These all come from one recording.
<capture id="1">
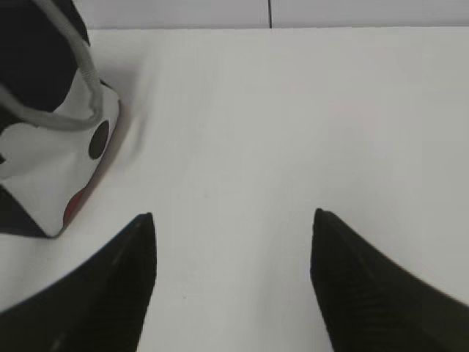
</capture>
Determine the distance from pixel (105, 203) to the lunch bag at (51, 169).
The direct distance between pixel (105, 203) and the lunch bag at (51, 169) works out to 7.5 cm.

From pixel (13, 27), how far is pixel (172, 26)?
The direct distance between pixel (13, 27) and pixel (172, 26) works out to 35.4 cm.

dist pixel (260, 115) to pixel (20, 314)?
Pixel (20, 314) lies at a distance from pixel (260, 115) of about 42.6 cm.

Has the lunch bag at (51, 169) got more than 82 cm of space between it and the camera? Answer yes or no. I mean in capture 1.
No

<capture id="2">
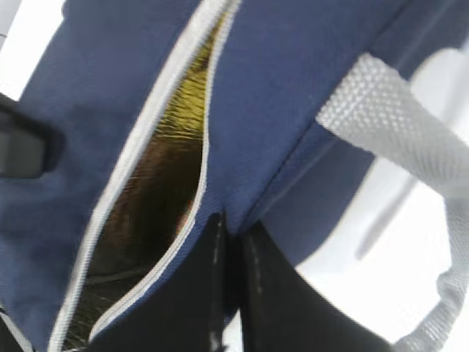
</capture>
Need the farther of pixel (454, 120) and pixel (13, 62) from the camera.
From the camera's viewpoint, the farther of pixel (454, 120) and pixel (13, 62) is pixel (13, 62).

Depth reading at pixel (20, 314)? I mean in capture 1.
The distance from the camera to pixel (20, 314) is 6.6 cm.

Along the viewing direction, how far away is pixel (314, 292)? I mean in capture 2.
Pixel (314, 292) appears at a camera distance of 7.5 cm.

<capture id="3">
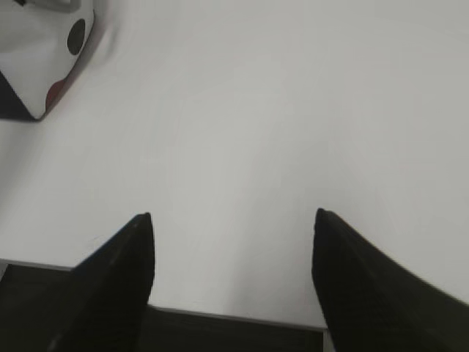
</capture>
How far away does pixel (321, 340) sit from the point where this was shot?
Measured from the camera, pixel (321, 340) is 30.3 cm away.

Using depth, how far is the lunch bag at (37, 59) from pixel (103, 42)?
distance from the lunch bag at (37, 59) to pixel (103, 42) is roughly 12.8 cm

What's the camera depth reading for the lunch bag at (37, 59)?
From the viewpoint of this photo, the lunch bag at (37, 59) is 42.0 cm away.

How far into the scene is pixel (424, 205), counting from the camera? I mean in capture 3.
Looking through the camera, pixel (424, 205) is about 35.5 cm away.

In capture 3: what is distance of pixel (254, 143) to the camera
The distance from the camera to pixel (254, 143) is 41.1 cm.

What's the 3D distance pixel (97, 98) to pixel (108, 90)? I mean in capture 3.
The distance of pixel (97, 98) from pixel (108, 90) is about 1.8 cm.

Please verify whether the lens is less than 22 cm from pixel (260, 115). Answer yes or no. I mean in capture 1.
No

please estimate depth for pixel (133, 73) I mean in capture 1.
The image puts pixel (133, 73) at a depth of 56.6 cm.

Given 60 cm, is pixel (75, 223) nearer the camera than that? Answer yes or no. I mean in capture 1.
Yes

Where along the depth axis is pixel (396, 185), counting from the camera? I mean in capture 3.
The distance from the camera to pixel (396, 185) is 37.0 cm.

